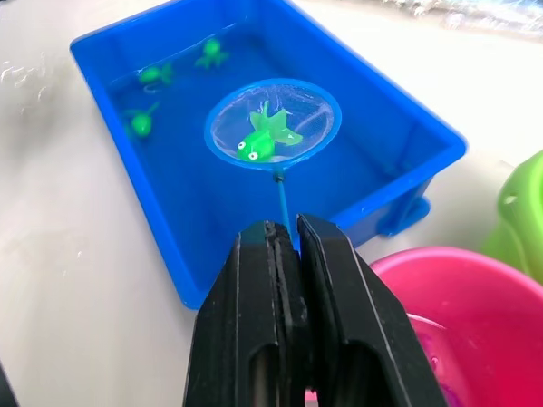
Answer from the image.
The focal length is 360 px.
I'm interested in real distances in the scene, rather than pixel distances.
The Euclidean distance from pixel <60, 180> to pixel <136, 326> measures 16.9 cm.
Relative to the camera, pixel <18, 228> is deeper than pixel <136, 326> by 5.9 cm.
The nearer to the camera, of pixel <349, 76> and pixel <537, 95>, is pixel <349, 76>.
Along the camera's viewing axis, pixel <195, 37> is 37.1 cm out.
